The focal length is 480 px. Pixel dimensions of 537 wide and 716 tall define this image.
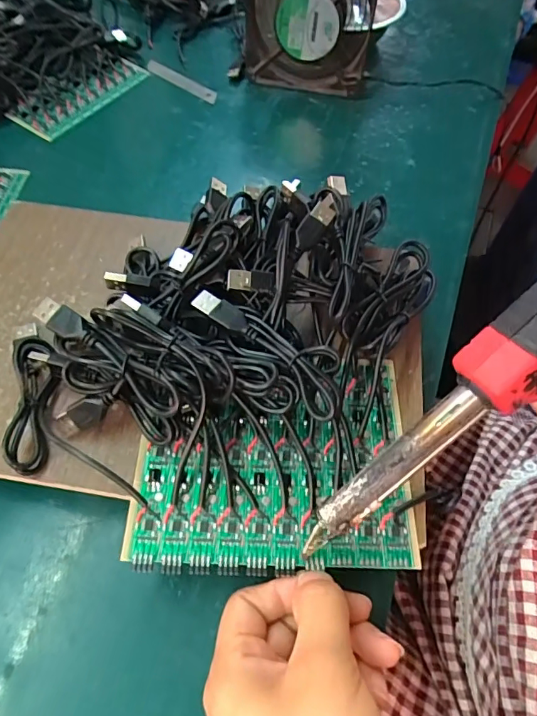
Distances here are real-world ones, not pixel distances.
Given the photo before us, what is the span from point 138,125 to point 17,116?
11.5cm

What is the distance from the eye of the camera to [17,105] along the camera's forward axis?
1.509 feet

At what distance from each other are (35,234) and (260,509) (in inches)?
9.83

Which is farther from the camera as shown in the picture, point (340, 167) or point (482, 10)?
point (482, 10)

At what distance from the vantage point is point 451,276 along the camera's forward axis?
1.224ft

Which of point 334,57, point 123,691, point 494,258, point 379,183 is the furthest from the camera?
point 494,258

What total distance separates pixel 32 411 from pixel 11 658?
0.119 metres

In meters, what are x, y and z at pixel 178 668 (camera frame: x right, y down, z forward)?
(-0.044, 0.151, 0.235)

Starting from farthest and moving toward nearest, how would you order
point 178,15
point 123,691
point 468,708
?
point 178,15 > point 468,708 > point 123,691

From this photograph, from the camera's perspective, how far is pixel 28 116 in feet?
1.487

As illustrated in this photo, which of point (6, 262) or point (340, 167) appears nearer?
point (6, 262)

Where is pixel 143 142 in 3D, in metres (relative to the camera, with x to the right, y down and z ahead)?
(-0.116, -0.200, 0.447)

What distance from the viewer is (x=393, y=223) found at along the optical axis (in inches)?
15.87

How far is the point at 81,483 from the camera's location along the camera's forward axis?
0.249 m

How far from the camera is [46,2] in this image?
48.3 centimetres

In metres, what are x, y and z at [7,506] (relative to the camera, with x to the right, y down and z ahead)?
(-0.147, 0.084, 0.273)

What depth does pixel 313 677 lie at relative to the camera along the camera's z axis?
173 mm

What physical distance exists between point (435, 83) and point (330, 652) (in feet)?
1.765

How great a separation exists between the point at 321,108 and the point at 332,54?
48 mm

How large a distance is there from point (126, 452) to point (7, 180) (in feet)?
0.959

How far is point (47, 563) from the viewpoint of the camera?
0.258 metres

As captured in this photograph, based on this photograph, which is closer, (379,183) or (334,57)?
(379,183)

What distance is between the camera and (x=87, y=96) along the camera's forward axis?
0.475 meters
